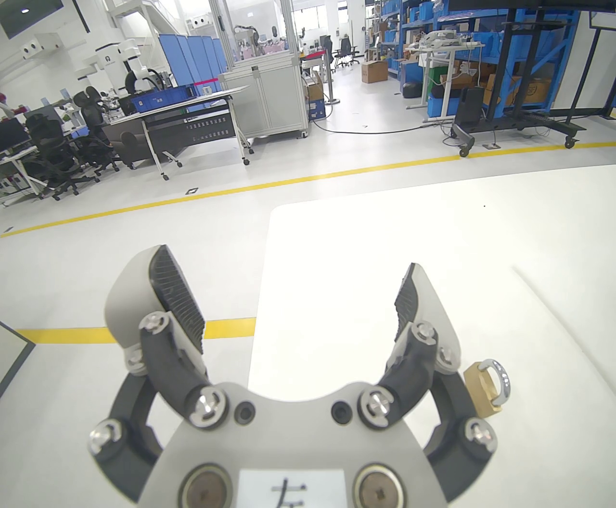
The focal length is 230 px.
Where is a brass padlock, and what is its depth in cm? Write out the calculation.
Location: (488, 401)
Opposite edges: (479, 362), (499, 411)
Size in the image = √((499 - 479)² + (411 - 362)²) = 53 px
Real size ≈ 4.4 cm
Distance from the camera = focal length · real size / size in the image = 230 · 4.4 / 53 = 19.1 cm
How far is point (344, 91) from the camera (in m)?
4.722
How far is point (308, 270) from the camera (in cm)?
37.9
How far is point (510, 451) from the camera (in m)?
0.188
